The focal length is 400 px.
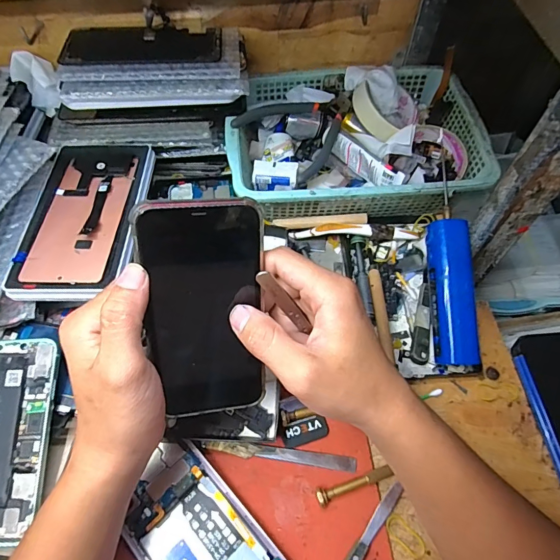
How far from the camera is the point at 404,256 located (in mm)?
435

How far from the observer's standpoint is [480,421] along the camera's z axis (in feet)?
1.15

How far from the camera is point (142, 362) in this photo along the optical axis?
226mm

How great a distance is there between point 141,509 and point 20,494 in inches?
3.49

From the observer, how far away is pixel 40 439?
31.5 centimetres

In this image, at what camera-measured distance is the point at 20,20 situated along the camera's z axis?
0.41 m

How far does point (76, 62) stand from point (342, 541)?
0.47 m

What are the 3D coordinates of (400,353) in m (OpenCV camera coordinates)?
(0.114, 0.069, 0.381)

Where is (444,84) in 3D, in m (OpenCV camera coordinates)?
(0.193, -0.229, 0.471)

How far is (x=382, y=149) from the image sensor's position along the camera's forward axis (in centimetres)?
44.7

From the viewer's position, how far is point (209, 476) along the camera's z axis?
31.9 centimetres

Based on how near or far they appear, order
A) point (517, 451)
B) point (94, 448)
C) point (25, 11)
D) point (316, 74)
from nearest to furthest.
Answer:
point (94, 448) → point (517, 451) → point (25, 11) → point (316, 74)

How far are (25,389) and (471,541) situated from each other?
33.7 cm

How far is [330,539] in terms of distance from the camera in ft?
1.00

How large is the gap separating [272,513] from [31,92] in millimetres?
490

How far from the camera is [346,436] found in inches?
13.47

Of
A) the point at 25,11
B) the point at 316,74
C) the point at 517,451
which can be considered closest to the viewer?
the point at 517,451

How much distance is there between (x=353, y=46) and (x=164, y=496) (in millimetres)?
489

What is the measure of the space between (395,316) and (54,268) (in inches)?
12.47

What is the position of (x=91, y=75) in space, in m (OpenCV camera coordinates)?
(-0.174, -0.189, 0.372)

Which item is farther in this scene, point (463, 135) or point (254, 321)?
point (463, 135)

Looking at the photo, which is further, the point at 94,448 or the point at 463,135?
the point at 463,135

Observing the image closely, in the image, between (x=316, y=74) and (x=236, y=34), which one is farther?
(x=316, y=74)
